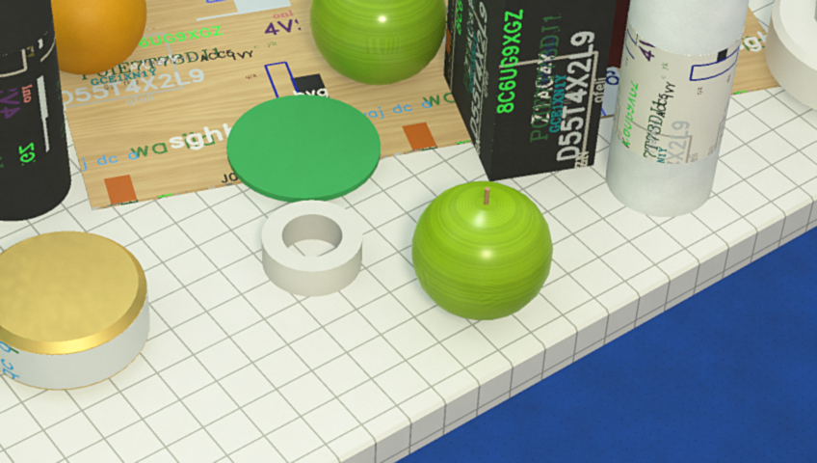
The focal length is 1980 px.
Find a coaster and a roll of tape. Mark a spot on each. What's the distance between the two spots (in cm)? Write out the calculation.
Coaster: pixel (303, 149), depth ≈ 110.9 cm
Roll of tape: pixel (311, 269), depth ≈ 102.4 cm
Difference across the image ≈ 6.6 cm
Depth difference = 110.9 − 102.4 = 8.5 cm
Straight-line distance = √(difference across the image² + depth difference²) = √(6.6² + 8.5²) = 10.8 cm
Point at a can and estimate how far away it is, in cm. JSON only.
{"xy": [70, 310], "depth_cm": 97.6}
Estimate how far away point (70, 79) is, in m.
1.150
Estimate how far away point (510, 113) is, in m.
1.067
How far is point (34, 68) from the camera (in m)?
1.006
